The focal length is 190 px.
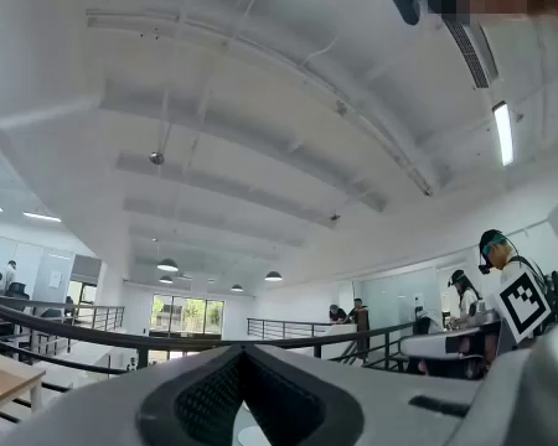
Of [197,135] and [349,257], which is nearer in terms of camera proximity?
[197,135]

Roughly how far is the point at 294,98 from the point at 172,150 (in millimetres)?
2166

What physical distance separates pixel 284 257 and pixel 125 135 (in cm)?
633.3

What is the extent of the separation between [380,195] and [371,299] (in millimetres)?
3704

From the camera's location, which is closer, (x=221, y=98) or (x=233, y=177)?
(x=221, y=98)

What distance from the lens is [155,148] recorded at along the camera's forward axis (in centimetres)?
281.6

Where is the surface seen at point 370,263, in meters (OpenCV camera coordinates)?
(2.306, 0.942, 4.569)

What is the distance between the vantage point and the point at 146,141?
2668 mm

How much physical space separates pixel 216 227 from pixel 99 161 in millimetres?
3372

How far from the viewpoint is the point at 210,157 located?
326.4cm

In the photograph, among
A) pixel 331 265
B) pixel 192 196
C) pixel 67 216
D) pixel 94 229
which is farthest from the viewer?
pixel 331 265

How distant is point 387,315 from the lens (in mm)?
5386

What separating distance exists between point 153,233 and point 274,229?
3998 millimetres

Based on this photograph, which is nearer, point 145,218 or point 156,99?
point 156,99

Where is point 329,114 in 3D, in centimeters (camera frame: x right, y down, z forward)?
(74.3, -153.6, 258.4)

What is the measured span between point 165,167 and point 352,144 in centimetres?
345.2

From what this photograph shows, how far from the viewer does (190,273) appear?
22.587 feet

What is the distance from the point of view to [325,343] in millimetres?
1533

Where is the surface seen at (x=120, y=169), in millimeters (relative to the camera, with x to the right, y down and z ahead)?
(-2975, -1191, 2851)

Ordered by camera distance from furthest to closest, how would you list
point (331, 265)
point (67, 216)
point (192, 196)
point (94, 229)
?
point (331, 265) → point (192, 196) → point (94, 229) → point (67, 216)

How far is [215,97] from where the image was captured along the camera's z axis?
7.305ft

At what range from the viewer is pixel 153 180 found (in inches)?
138.98

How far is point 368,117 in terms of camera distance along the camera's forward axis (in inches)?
92.00
